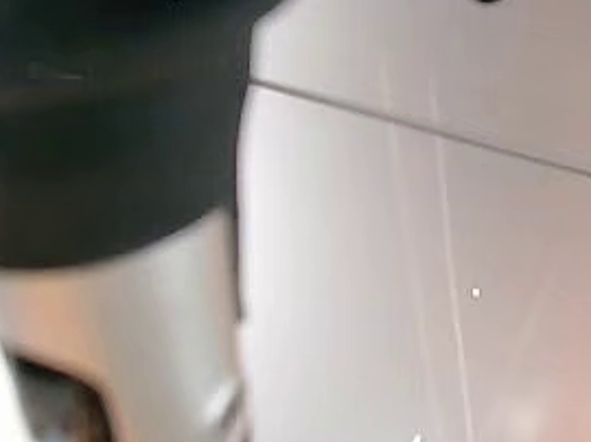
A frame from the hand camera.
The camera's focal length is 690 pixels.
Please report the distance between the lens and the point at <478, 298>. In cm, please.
52.8 cm
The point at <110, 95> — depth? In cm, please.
7.6 cm
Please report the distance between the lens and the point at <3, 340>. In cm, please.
9.7 cm
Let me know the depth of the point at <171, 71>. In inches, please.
3.0 in
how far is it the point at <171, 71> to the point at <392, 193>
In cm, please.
54.9 cm
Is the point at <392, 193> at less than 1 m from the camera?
Yep
